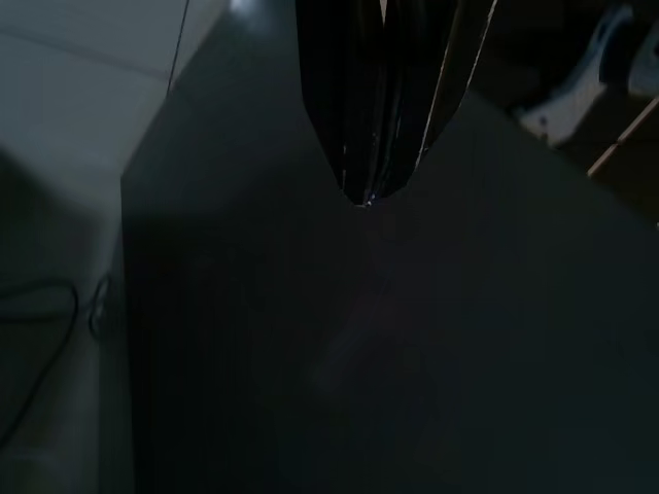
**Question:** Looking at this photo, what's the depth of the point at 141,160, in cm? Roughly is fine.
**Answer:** 79

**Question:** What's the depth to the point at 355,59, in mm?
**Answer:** 70

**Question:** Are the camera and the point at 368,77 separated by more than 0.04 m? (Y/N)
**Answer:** Y

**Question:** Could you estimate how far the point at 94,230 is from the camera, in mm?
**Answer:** 845

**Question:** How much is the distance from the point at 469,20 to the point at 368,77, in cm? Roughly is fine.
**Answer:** 2

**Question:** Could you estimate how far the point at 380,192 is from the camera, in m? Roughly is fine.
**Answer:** 0.10

